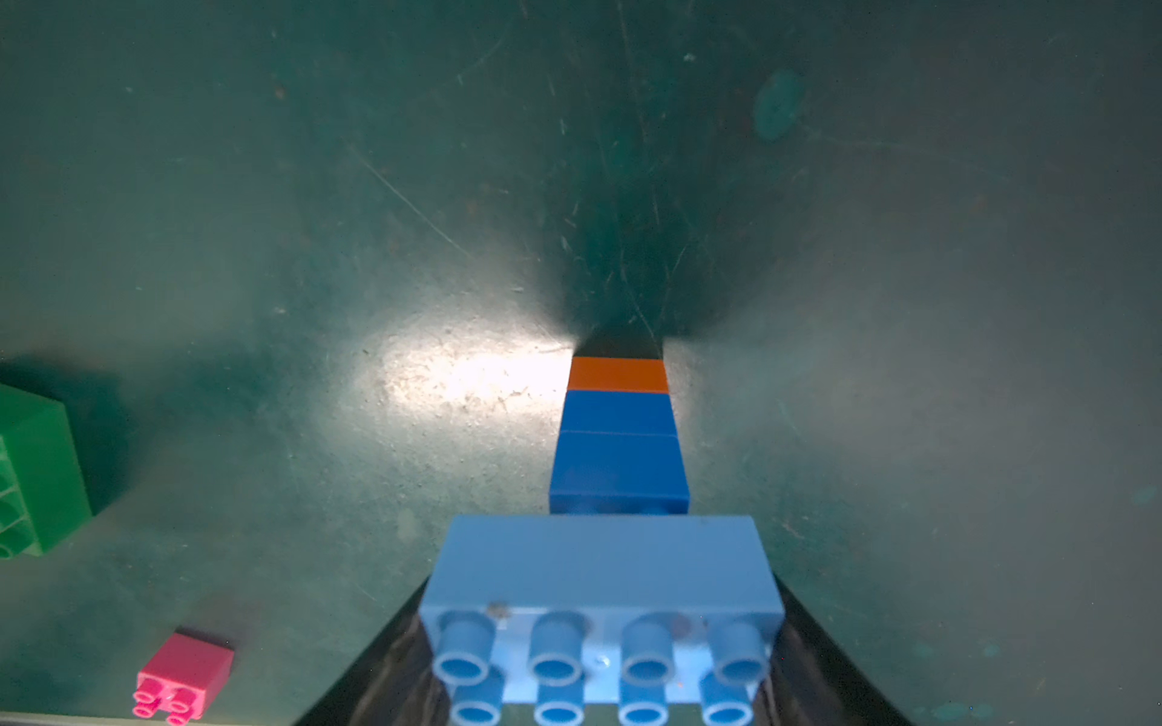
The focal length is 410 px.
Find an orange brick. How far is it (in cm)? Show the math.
Location: (595, 374)
Edge pixels: (570, 373), (666, 377)
Apparent span = √((666 - 570)² + (377 - 373)²) = 96 px
True span ≈ 3.0 cm
Distance = focal length · true span / apparent span = 410 · 3.0 / 96 = 12.8 cm
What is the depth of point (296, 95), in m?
0.11
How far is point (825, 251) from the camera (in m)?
0.12
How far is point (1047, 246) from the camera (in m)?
0.12
